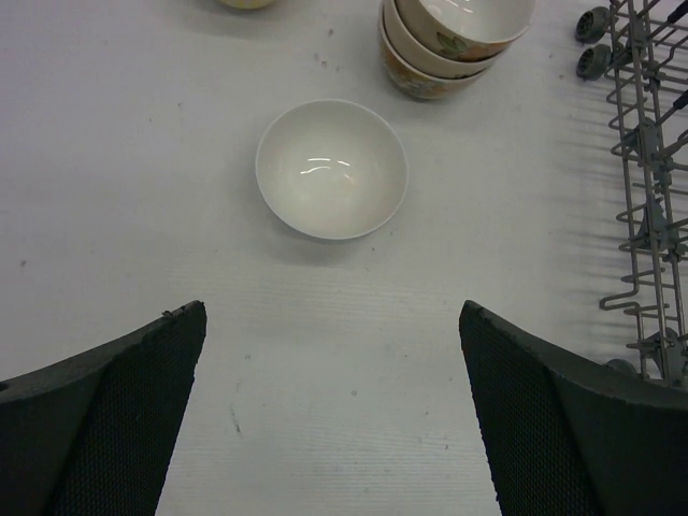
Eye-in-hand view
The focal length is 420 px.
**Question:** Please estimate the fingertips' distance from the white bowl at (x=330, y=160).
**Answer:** 10.4 inches

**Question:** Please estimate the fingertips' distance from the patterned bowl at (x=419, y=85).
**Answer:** 11.8 inches

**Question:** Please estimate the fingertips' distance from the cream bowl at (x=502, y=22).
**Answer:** 13.2 inches

